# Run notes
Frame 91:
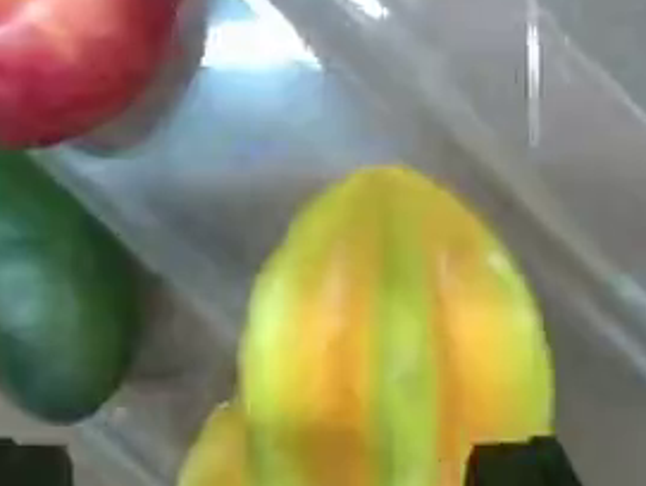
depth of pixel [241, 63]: 13.2 in.
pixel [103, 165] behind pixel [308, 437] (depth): 4.4 in.
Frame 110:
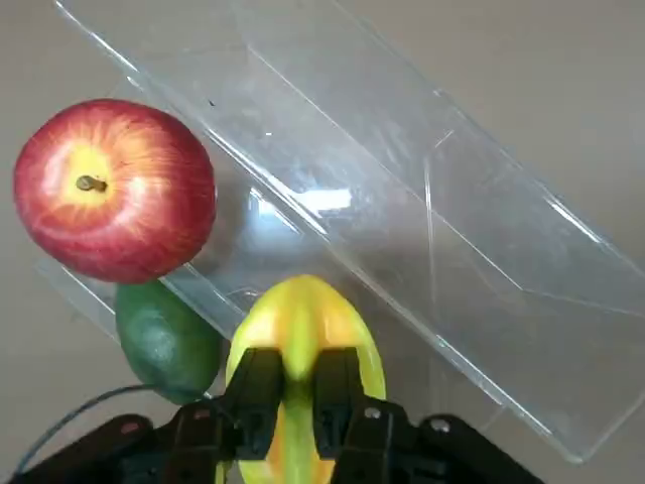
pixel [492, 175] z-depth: 11.9 in.
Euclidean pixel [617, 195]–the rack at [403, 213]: 6.6 in.
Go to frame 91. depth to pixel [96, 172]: 12.7 in.
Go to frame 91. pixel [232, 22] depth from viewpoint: 13.1 in.
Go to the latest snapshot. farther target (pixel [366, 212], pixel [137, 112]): Pixel [366, 212].
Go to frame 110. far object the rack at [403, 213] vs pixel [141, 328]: The rack at [403, 213].
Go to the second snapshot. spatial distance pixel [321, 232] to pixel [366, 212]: 1.5 in.
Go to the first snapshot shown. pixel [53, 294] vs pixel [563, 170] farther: Pixel [563, 170].
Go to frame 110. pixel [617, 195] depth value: 11.9 in.
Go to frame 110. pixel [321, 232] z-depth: 12.1 in.
